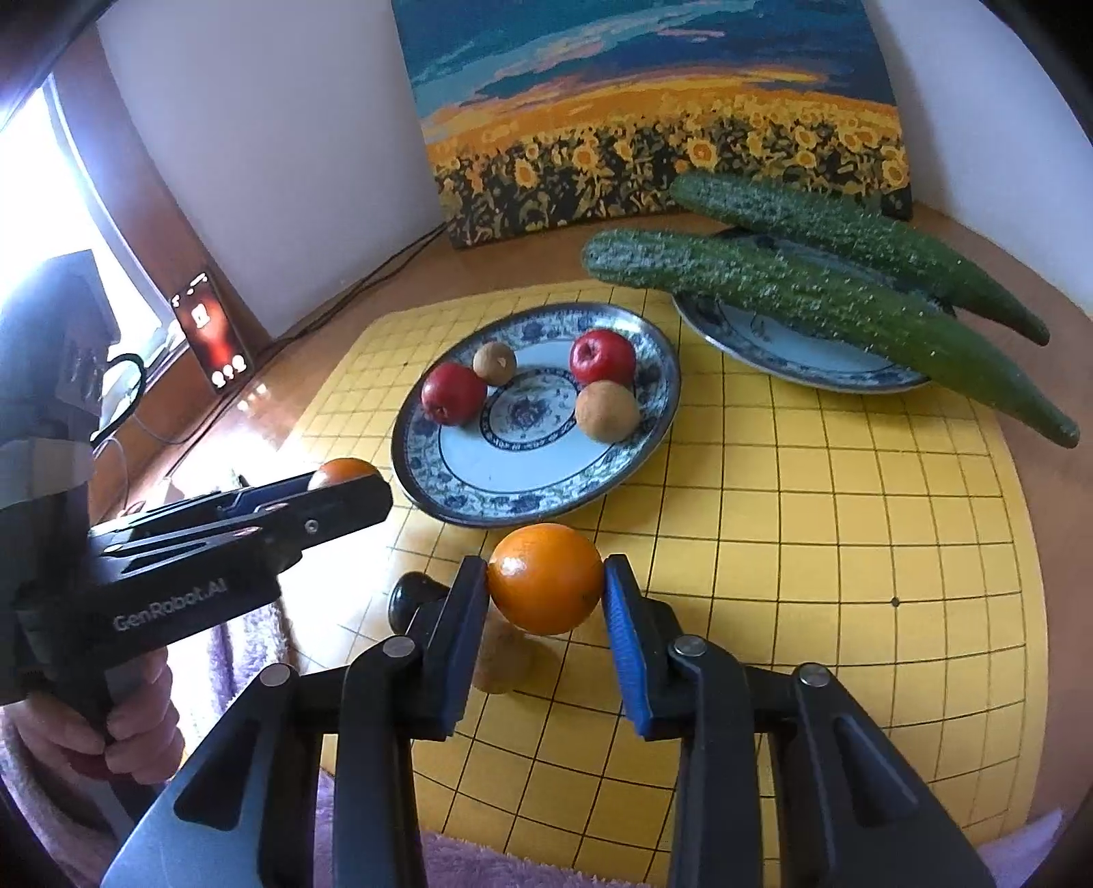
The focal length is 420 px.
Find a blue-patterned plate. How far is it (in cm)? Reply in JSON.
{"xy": [521, 464], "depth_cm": 19.1}
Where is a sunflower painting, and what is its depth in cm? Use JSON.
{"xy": [559, 112], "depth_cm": 30.0}
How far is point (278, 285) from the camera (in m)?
0.444
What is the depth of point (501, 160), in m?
0.345
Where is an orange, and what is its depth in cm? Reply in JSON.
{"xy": [544, 574], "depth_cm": 10.9}
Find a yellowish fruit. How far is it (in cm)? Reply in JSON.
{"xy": [609, 414], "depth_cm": 16.8}
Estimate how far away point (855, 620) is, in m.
0.108
